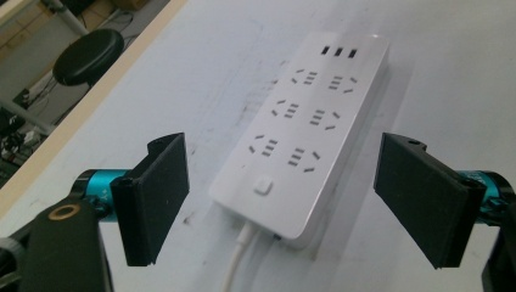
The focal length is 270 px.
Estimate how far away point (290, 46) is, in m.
0.34
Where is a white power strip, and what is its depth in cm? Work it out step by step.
Location: (307, 122)
Endpoints: (262, 103), (350, 147)
Span in the image = sqrt((350 - 262)^2 + (147 - 103)^2) = 98 px
True span: about 9.1 cm
Distance = focal length * true span / span in the image = 270 * 9.1 / 98 = 25.1 cm
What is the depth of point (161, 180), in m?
0.08
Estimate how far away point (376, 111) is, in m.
0.25
